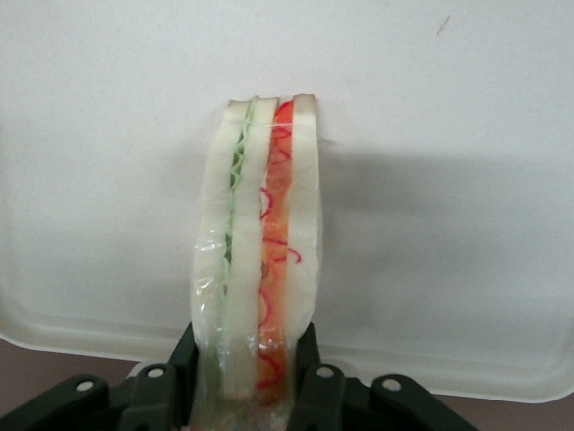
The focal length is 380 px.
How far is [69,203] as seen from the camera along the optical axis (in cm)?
21.2

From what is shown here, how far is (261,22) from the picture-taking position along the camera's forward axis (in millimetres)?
184

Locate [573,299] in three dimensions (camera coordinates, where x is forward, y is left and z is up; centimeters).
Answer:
(22.8, -17.1, -5.0)

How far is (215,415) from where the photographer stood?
0.130 m

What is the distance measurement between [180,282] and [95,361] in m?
0.086

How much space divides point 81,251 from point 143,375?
0.443 ft

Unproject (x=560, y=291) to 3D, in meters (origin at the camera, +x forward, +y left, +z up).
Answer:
(0.227, -0.163, -0.045)

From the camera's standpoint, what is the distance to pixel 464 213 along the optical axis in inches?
8.37

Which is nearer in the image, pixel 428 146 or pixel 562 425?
pixel 428 146

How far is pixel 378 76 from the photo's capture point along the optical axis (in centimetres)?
19.1

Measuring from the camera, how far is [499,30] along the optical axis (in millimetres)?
184

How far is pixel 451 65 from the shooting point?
0.189 metres

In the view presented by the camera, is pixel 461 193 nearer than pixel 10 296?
Yes

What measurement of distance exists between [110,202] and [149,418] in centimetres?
15.1

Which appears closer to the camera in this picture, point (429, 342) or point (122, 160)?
point (122, 160)

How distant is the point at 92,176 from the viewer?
208mm

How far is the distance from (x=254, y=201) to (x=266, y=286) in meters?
0.034

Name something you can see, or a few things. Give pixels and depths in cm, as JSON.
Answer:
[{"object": "sandwich", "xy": [258, 243], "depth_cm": 14.2}]
